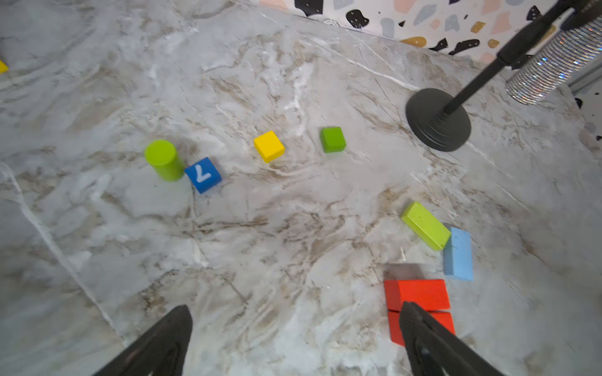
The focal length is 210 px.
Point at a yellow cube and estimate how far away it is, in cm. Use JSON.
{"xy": [268, 145], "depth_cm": 27.6}
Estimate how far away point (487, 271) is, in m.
0.29
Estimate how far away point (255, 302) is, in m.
0.23
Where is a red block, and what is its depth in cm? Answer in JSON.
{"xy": [423, 291], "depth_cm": 23.5}
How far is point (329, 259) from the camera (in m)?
0.26
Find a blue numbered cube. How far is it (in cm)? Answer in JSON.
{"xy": [203, 174], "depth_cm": 24.7}
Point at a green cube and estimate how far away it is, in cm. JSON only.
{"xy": [331, 136], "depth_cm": 29.9}
